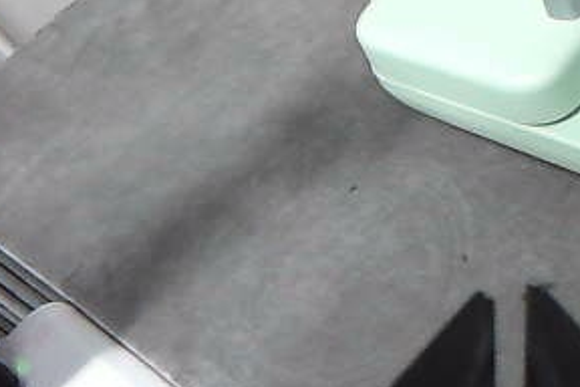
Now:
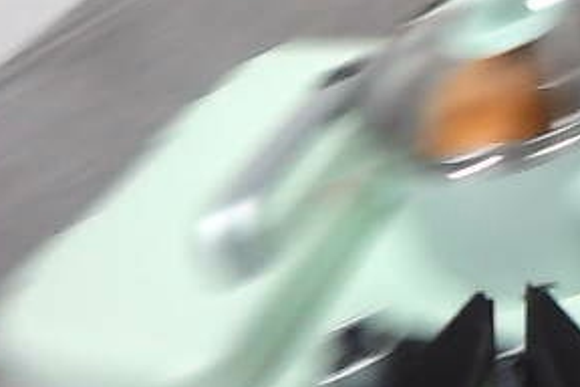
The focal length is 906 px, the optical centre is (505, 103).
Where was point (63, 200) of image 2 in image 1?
out of view
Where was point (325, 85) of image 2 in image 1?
out of view
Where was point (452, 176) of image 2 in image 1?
out of view
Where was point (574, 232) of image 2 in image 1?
out of view
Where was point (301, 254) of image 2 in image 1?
out of view
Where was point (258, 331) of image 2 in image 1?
out of view
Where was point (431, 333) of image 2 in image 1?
out of view
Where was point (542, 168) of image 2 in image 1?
out of view
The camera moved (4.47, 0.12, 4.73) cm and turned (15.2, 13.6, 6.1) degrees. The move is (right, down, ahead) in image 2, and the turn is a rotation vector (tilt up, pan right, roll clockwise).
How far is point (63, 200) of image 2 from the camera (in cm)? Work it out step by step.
Match in image 1: out of view, so can't triangulate
Depth by eye ≈ 71.5 cm
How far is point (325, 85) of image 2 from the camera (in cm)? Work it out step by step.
Match in image 1: out of view, so can't triangulate
Depth by eye ≈ 49.5 cm
